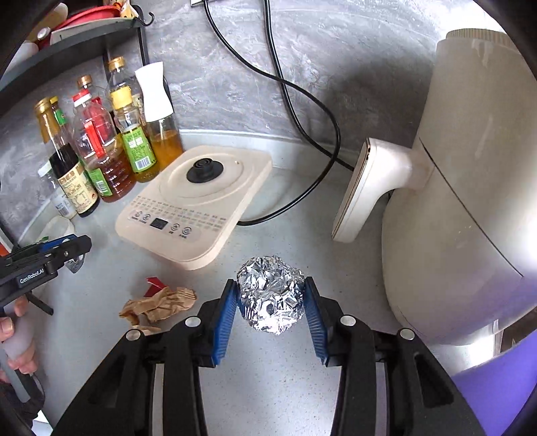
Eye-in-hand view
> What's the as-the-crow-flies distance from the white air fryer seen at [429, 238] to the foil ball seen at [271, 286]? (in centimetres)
11.6 cm
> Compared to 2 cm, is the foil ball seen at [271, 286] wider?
yep
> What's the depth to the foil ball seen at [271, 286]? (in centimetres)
10.6 cm
